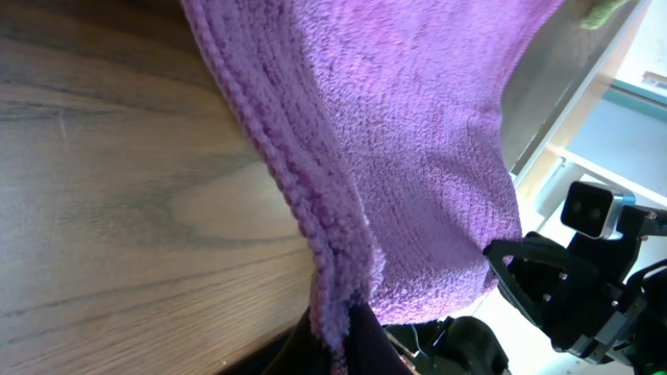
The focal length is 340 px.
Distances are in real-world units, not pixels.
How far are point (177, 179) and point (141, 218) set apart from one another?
0.061 feet

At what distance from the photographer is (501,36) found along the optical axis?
0.788ft

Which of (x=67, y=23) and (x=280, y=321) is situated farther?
(x=280, y=321)

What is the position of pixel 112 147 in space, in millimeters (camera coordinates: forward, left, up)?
(99, 66, 12)

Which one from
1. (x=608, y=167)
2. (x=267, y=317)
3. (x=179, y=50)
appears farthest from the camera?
(x=608, y=167)

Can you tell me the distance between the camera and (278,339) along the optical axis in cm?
30.4

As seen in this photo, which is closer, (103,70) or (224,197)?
(103,70)

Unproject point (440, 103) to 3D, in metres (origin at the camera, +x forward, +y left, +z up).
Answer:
(0.223, -0.069, 0.056)

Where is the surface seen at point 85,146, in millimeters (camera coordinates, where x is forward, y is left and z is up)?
(94, 70, 12)

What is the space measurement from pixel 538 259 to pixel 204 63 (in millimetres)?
270

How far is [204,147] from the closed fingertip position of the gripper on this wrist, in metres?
0.07

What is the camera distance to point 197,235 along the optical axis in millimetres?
148

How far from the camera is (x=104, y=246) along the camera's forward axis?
4.57 inches

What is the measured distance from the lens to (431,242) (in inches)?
8.23

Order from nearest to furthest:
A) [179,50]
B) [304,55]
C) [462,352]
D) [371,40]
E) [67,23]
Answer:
[67,23] < [179,50] < [304,55] < [371,40] < [462,352]

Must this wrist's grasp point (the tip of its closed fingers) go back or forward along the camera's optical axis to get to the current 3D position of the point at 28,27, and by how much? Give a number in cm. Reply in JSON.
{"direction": "back", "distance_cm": 2.3}

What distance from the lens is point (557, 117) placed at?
99.9 centimetres

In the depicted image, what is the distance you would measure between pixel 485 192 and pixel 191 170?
0.676 ft

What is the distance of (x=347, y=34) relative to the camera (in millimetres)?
140

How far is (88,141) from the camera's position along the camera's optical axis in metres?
0.09

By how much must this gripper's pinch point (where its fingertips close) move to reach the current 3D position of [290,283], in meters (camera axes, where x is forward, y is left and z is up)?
(0.157, 0.033, -0.038)

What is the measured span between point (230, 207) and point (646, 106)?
127.51 inches

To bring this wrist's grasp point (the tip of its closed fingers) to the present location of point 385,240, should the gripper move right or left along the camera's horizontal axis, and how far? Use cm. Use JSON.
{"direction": "right", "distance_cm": 2.8}

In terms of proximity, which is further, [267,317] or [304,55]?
[267,317]

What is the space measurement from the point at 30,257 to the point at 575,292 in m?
0.33

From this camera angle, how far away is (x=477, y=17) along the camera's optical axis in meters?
0.21

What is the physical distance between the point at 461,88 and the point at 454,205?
8.2 cm
